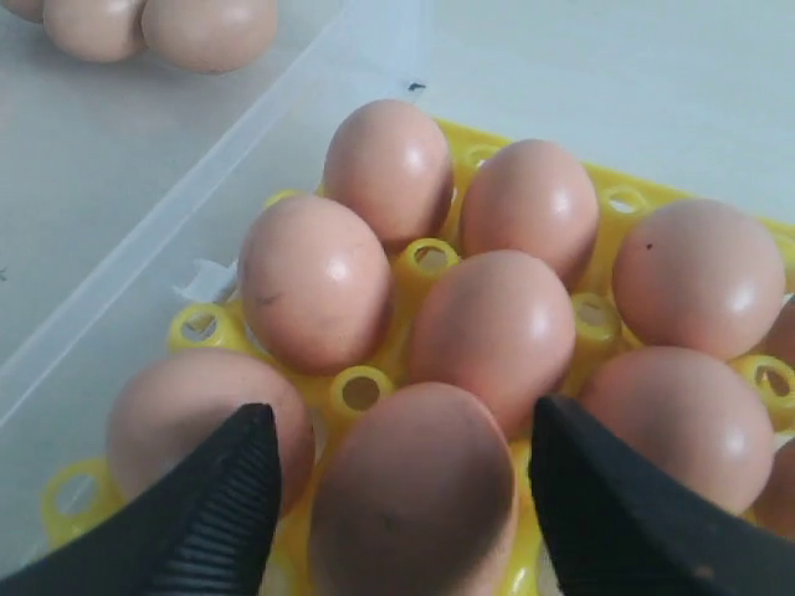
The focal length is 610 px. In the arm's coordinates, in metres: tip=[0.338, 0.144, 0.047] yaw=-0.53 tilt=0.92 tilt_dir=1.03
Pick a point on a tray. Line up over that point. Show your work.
Tray: pixel (360, 391)
Where the gripper would land: (403, 446)
Gap right in the image ≈ -0.009 m
Gap up in the image ≈ 0.021 m
Image right, in the arm's axes = (cos(yaw), sin(yaw)) = (cos(-0.53), sin(-0.53)) = (0.863, -0.506)
Image up, in the arm's axes = (-sin(yaw), cos(yaw)) = (0.506, 0.863)
Move = gap right × image right + gap up × image up = -0.009 × (0.863, -0.506) + 0.021 × (0.506, 0.863) = (0.003, 0.023) m
New position = tip + move = (0.338, 0.144) + (0.003, 0.023) = (0.341, 0.167) m
Length of the move = √(0.003² + 0.023²) = 0.023 m
Already lined up (within 0.02 m)? 0.023 ≥ 0.02, so no
